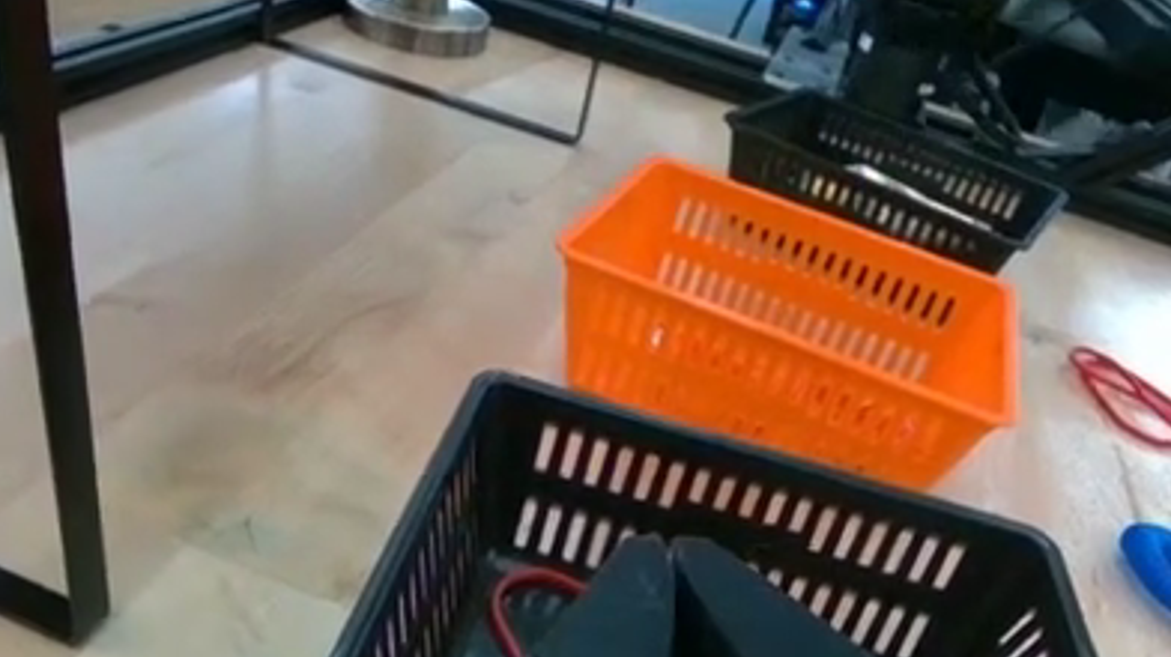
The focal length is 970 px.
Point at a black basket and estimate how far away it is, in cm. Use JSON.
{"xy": [975, 186], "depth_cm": 52.3}
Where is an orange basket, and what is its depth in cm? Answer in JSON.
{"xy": [751, 267], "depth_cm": 40.0}
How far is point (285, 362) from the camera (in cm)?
33.1
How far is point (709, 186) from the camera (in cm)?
39.4
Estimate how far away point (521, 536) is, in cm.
27.0
